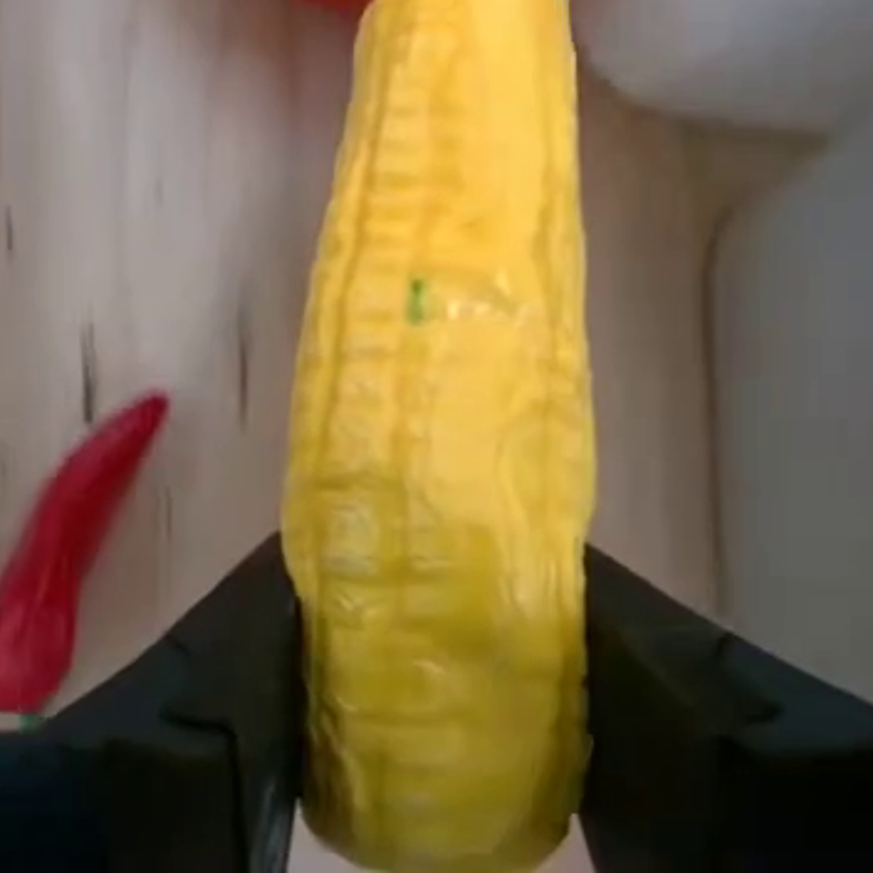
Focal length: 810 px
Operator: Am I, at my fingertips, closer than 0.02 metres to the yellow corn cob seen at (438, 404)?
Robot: no
